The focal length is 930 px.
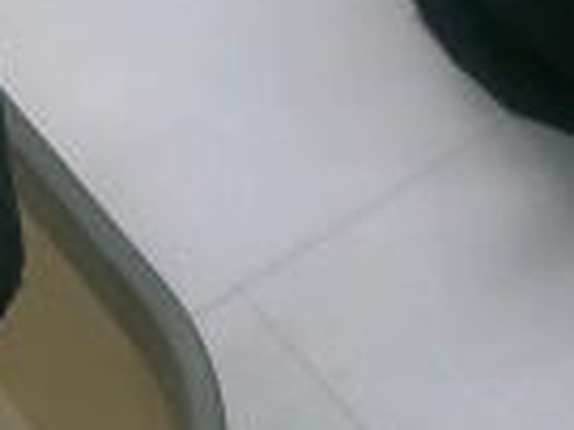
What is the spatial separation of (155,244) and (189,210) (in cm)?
1.3

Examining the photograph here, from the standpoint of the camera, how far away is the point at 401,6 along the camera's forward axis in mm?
294

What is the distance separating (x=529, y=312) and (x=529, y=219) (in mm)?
30

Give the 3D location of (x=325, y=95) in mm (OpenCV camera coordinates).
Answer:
(11, -34, 265)

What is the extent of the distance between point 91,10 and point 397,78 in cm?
9.3

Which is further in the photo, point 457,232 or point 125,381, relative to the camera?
point 457,232

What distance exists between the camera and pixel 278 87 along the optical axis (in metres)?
0.264

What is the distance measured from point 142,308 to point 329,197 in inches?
5.08

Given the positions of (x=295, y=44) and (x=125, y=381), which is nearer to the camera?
(x=125, y=381)

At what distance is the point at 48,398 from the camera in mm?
174

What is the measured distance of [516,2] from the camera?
24.9 centimetres

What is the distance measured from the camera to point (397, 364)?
214 millimetres

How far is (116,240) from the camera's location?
4.82 inches

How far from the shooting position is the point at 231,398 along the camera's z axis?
202 mm

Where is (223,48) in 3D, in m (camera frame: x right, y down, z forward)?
(-0.019, -0.049, 0.271)

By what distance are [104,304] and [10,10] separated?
0.172 metres

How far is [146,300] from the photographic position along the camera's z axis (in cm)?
11.6

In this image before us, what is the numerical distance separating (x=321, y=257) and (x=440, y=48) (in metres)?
0.091

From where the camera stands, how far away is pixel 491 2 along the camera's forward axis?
0.258 m

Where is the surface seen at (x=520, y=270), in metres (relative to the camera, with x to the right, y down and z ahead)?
(0.060, 0.014, 0.236)
